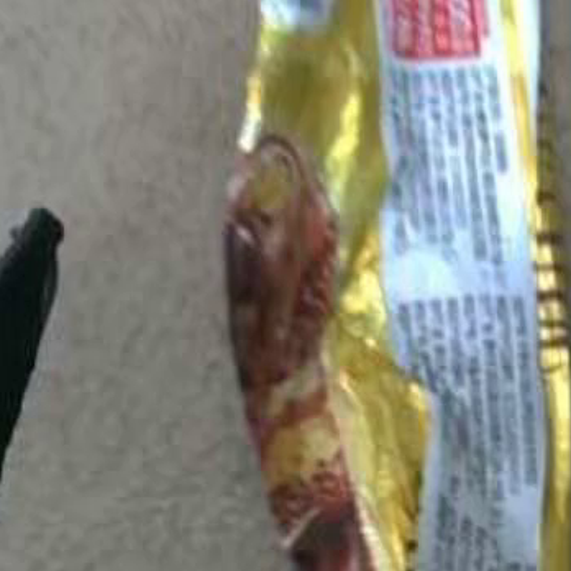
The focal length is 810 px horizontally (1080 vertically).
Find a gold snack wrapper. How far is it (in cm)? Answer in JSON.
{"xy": [422, 407], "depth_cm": 16.2}
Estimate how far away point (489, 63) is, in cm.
18.1
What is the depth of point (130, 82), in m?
0.206
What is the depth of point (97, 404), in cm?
18.6
